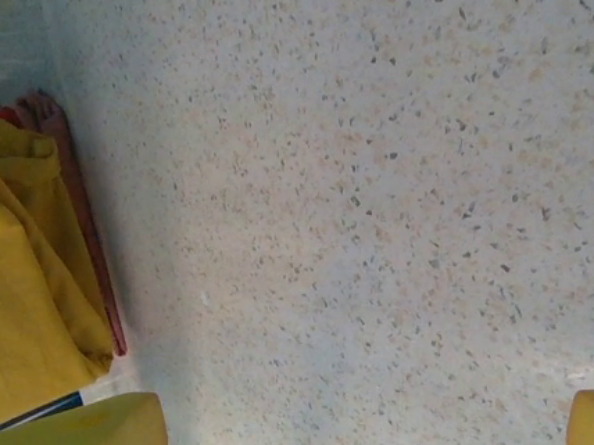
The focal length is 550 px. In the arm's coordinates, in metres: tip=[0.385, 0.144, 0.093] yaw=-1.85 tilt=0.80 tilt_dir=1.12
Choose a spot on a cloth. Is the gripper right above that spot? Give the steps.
Cloth: pixel (11, 336)
Where the gripper would land: (578, 272)
Error right in the image ≈ -0.348 m
Error up in the image ≈ -0.134 m
Image right, in the arm's axes = (cos(yaw), sin(yaw)) = (cos(-1.85), sin(-1.85)) = (-0.276, -0.961)
Image up, in the arm's axes = (-sin(yaw), cos(yaw)) = (0.961, -0.276)
Move = error right · image right + error up · image up = -0.348 · (-0.276, -0.961) + (-0.134) · (0.961, -0.276) = (-0.033, 0.371) m
New position = tip + move = (0.385, 0.144) + (-0.033, 0.371) = (0.352, 0.515) m
Distance to move = √((-0.033)² + 0.371²) = 0.372 m
Lined up (within 0.02 m)? 0.372 ≥ 0.02, so no
